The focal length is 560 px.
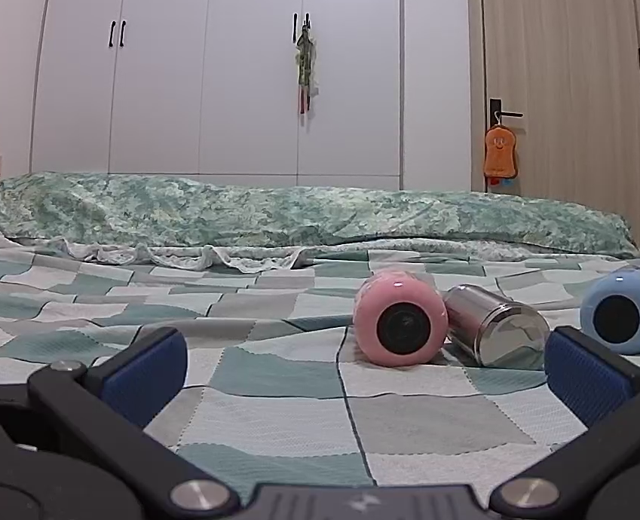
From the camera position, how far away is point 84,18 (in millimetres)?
2360

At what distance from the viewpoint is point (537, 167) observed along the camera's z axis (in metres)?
2.324

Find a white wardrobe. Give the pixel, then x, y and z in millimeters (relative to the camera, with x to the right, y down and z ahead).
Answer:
(234, 7), at (-398, -1114, 2322)

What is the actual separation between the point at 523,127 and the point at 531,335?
6.925ft

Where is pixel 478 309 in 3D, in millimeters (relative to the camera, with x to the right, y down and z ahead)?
(138, 45, 484)

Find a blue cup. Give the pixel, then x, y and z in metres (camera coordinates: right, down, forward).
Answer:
[626,302], at (0.279, 0.046, 0.464)

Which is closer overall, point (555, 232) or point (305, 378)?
point (305, 378)

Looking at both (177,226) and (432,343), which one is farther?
(177,226)

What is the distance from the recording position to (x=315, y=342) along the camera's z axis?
0.556 m

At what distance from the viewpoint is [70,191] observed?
132.0 cm

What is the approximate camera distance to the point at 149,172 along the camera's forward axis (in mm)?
2407

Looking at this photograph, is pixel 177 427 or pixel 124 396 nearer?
pixel 124 396

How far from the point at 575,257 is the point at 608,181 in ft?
4.829

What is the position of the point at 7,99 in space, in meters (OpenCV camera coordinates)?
(-1.411, -0.668, 2.171)

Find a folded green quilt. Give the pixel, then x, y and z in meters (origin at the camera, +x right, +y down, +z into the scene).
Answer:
(257, 210), at (-0.142, -0.110, 1.268)

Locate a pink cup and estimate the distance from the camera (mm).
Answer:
[396, 319], 476 mm

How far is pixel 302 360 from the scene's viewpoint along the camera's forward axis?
500mm

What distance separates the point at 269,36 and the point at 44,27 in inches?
45.58

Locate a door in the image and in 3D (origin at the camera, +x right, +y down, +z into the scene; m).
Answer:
(558, 44), at (1.084, -0.965, 2.268)

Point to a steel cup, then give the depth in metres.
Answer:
(494,325), 0.435 metres

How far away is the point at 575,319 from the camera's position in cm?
59.4

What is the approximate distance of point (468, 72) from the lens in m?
2.302

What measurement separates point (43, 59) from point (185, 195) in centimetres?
164.5
